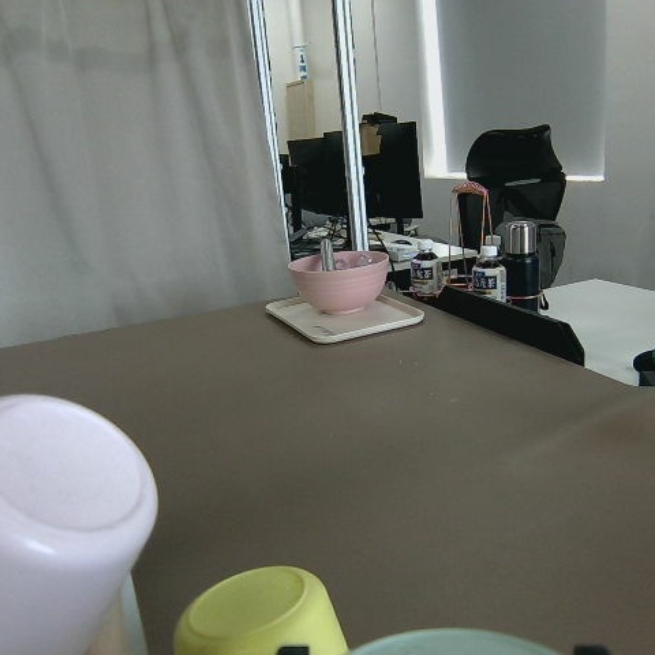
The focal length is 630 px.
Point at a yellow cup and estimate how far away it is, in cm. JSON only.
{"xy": [270, 607], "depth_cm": 21.9}
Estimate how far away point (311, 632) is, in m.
0.21
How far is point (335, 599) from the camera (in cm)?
46.0
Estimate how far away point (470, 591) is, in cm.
45.7
